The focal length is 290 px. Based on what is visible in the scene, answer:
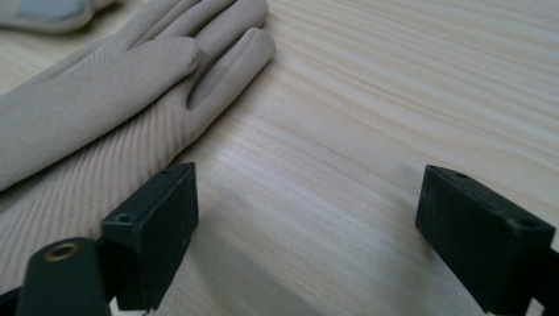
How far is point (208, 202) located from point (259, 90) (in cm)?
5.8

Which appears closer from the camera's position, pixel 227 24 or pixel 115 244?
pixel 115 244

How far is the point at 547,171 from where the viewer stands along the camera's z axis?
0.371 feet

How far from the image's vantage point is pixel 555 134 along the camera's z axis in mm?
121

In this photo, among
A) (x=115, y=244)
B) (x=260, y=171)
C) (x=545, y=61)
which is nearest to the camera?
(x=115, y=244)

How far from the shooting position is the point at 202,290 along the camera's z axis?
0.306 feet

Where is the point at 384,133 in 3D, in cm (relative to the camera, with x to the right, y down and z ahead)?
(4.5, -1.0, 12.3)

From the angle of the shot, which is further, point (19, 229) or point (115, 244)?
point (19, 229)

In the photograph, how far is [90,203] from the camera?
95mm

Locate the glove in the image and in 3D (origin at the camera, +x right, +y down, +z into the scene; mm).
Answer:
(99, 99), at (-75, -25, 120)

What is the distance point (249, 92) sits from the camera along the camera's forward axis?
0.134m

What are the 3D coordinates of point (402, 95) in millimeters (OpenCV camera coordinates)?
(58, -29, 133)

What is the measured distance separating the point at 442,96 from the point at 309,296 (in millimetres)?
107

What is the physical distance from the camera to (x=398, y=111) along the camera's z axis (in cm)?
12.8

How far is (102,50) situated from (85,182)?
0.071m

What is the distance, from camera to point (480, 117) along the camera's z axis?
12.6cm

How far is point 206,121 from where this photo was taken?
0.125 metres

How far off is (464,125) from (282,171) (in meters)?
0.083
